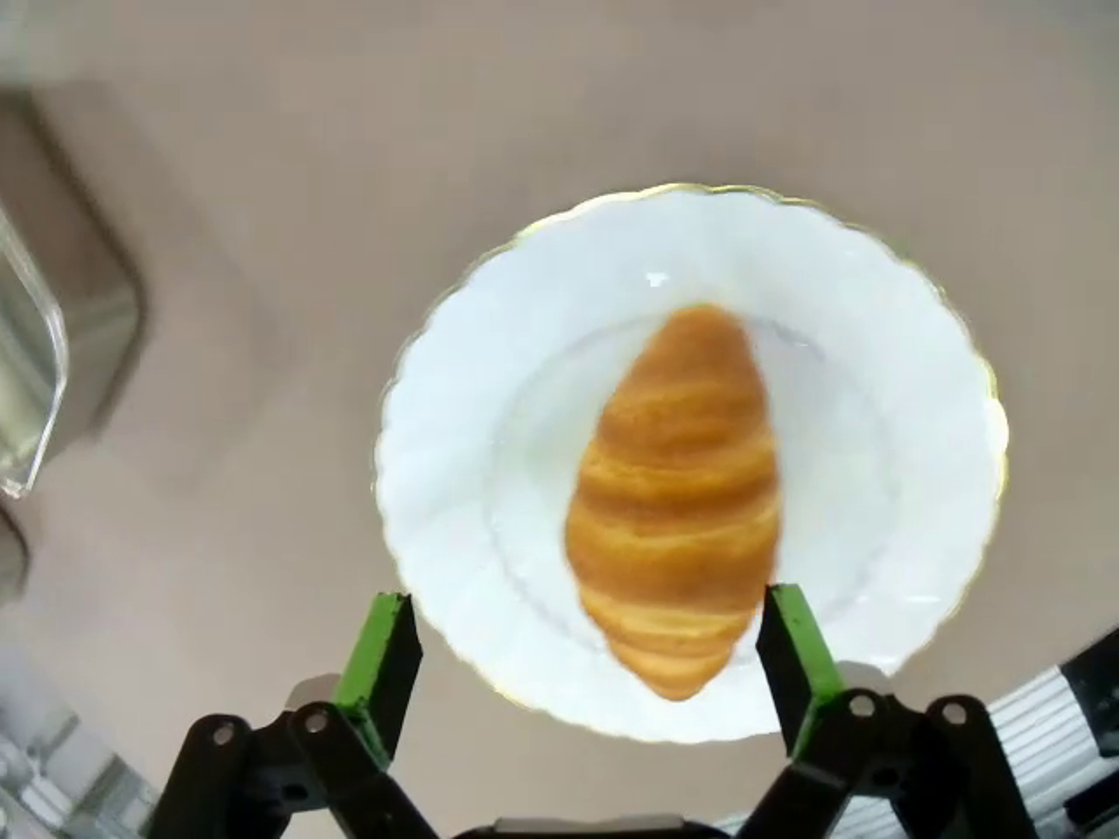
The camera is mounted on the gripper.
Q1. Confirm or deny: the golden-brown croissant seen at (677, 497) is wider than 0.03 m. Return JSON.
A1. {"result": true}

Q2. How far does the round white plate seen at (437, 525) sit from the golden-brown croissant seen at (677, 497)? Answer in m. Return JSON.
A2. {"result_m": 0.096}

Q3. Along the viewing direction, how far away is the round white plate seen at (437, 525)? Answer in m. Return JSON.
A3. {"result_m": 0.226}

